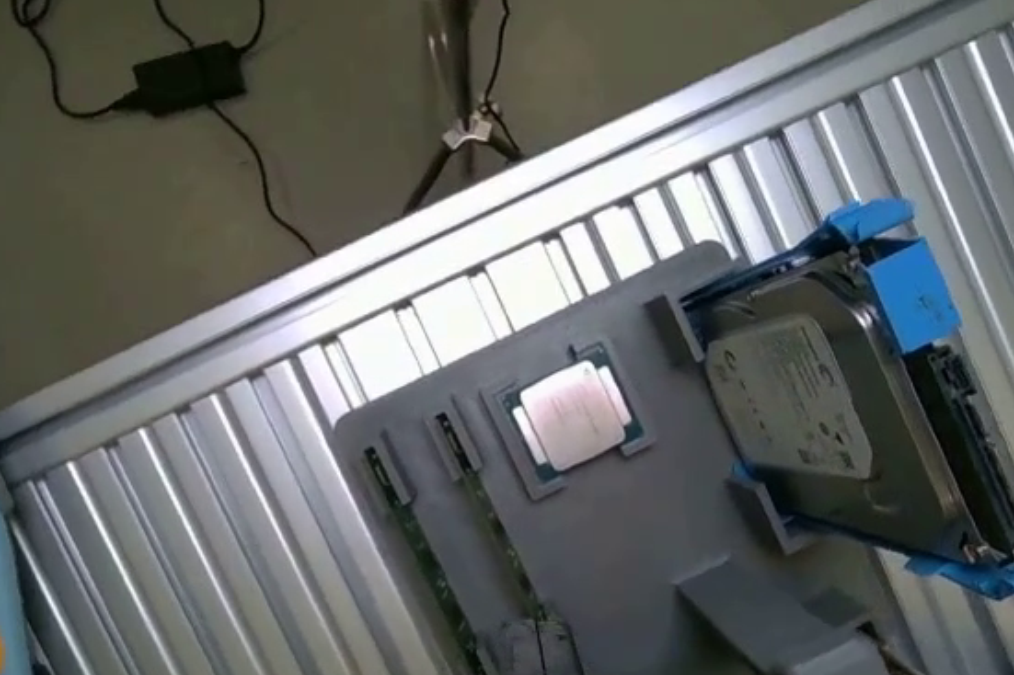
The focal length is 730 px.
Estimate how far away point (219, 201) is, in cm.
114.8
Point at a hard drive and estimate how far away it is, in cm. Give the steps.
Location: (858, 427)
Opposite edges: (793, 264), (912, 552)
Size in pixels = √((912 − 793)² + (552 − 264)²) = 312 px
Physical size ≈ 10.3 cm
Distance from the camera = focal length × physical size ÷ size in pixels = 730 × 10.3 ÷ 312 = 24.1 cm
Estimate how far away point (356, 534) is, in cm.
35.8
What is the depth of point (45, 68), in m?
1.143
